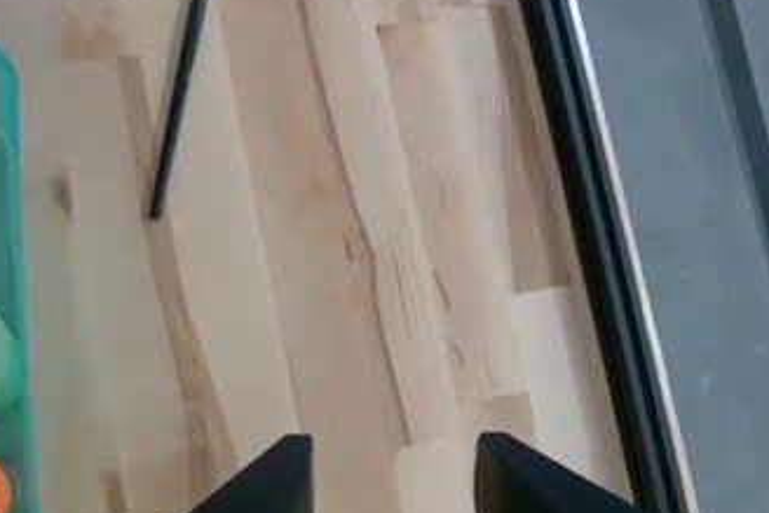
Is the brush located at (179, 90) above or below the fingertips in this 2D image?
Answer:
Above.
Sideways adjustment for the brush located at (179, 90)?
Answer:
Left by 9.1 centimeters.
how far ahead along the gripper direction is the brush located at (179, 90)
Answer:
30.9 centimeters.
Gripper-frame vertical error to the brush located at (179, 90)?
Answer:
Up by 4.0 centimeters.
